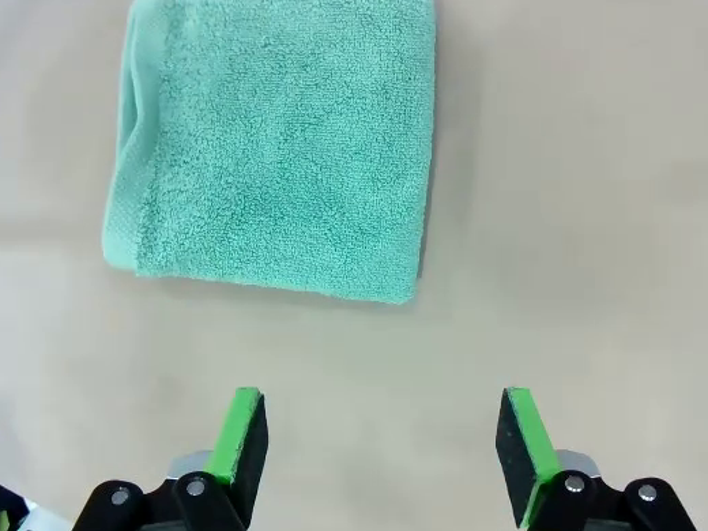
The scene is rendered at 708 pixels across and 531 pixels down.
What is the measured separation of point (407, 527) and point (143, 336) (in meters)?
0.248

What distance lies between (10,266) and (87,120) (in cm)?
15.3

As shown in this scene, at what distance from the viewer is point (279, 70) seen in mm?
242

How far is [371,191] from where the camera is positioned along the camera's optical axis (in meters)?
0.251

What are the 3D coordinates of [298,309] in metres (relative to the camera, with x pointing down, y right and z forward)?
(0.027, -0.034, 0.301)

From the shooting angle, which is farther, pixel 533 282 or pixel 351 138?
pixel 533 282

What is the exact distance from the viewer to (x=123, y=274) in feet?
1.042

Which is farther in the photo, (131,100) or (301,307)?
(301,307)

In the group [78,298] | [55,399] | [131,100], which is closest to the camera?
[131,100]

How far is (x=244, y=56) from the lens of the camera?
0.791 ft

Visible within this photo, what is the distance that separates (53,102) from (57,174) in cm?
5.2

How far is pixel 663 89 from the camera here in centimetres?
22.1

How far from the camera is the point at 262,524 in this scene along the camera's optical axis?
1.234 feet

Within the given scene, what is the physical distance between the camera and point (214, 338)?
1.050ft

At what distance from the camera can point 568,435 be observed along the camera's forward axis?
0.297 meters

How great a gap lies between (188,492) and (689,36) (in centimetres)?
30.6

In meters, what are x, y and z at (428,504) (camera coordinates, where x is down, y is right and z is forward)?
(0.179, 0.055, 0.337)

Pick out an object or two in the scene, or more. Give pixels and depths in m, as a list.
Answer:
- towel [274,188]: 0.255 m
